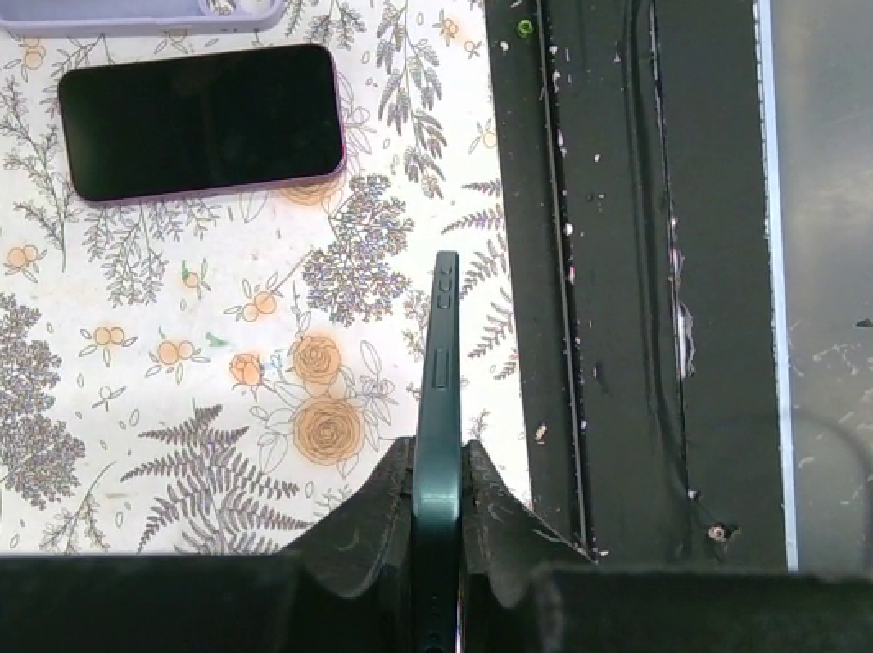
Tell me how wide the phone at pixel (184, 125) is. 70 mm
Length of the phone at pixel (184, 125) (longest side)? 145 mm
Work out how far the phone at pixel (184, 125) is from the camera's viewpoint. 338 mm
